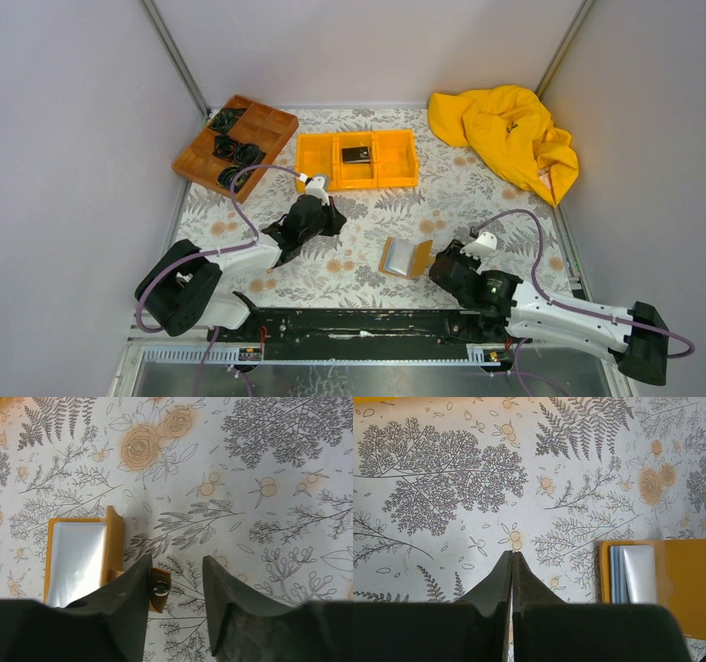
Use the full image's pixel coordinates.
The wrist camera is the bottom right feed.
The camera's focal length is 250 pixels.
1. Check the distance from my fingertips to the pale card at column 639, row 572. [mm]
179
